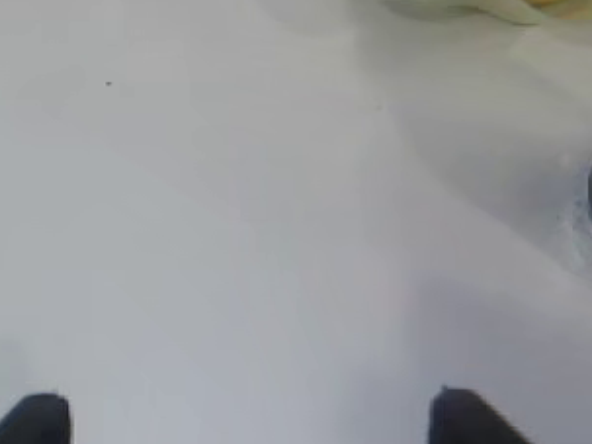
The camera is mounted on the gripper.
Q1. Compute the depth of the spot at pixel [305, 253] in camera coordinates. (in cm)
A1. 34.6 cm

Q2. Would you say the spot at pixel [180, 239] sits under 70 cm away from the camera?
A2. yes

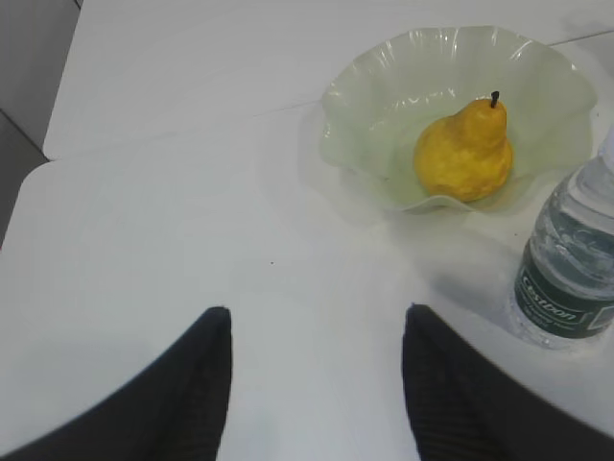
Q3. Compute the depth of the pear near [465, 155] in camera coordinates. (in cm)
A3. 34.6 cm

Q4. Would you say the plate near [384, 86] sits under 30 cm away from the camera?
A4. no

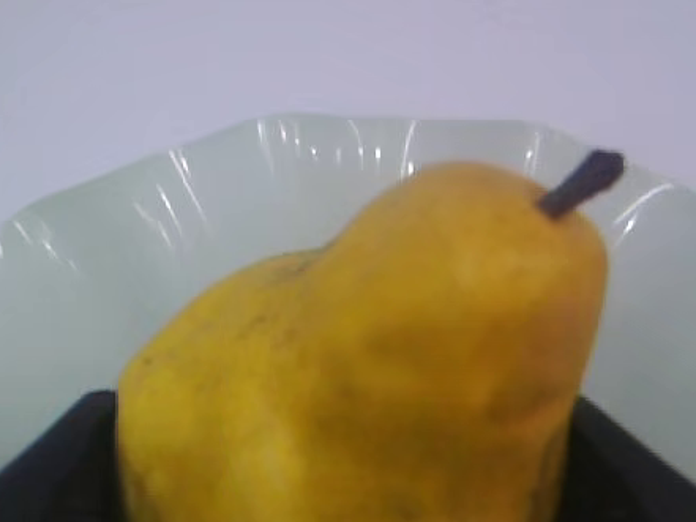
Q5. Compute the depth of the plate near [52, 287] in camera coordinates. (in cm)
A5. 19.2 cm

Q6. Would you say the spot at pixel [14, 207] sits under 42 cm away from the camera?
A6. yes

